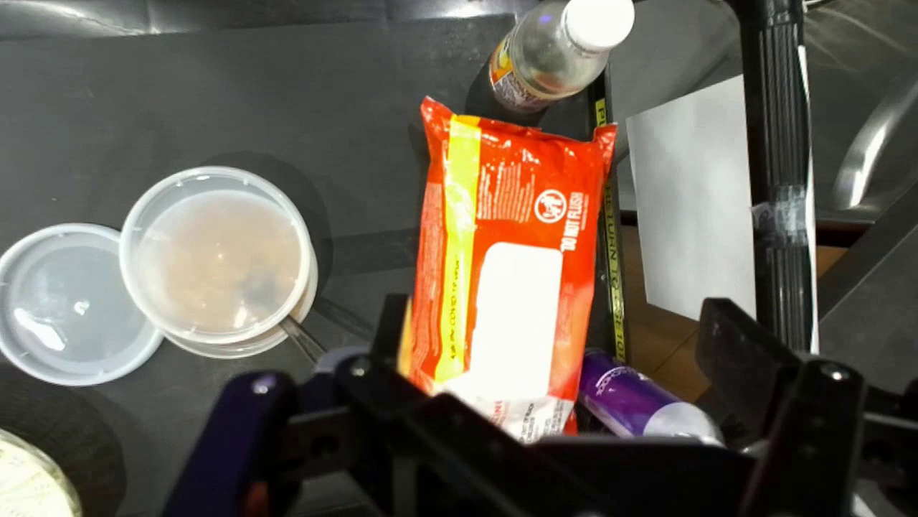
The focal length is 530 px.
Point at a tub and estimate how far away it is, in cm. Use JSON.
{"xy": [215, 258], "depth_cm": 36.5}
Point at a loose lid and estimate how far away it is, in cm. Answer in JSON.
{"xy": [71, 309], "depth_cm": 38.3}
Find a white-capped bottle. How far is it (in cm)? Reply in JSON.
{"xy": [549, 61], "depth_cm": 31.8}
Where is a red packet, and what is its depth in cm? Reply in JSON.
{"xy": [509, 266], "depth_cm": 37.5}
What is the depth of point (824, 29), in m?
1.351
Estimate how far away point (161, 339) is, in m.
0.393
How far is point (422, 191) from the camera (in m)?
0.419
